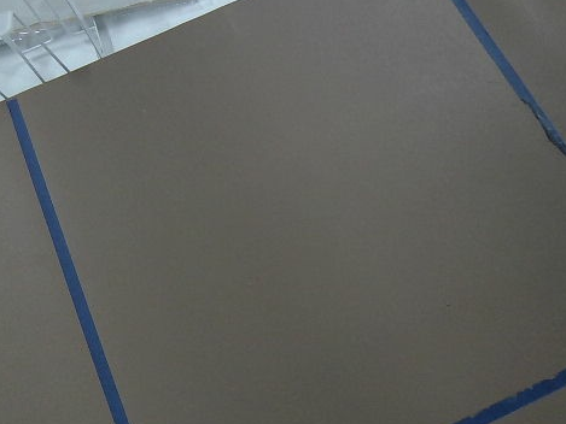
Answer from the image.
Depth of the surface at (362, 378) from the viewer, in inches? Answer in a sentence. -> Measured from the camera, the surface at (362, 378) is 16.5 inches away.
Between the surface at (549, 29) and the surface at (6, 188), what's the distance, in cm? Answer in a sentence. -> The Euclidean distance from the surface at (549, 29) to the surface at (6, 188) measures 48.8 centimetres.
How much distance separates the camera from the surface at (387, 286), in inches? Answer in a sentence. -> The surface at (387, 286) has a depth from the camera of 17.3 inches.
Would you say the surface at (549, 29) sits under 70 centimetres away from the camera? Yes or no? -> Yes.
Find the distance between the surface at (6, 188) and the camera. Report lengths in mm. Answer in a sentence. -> The surface at (6, 188) lies at roughly 466 millimetres from the camera.
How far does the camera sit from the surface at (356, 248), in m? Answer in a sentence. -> The camera is separated from the surface at (356, 248) by 0.447 metres.
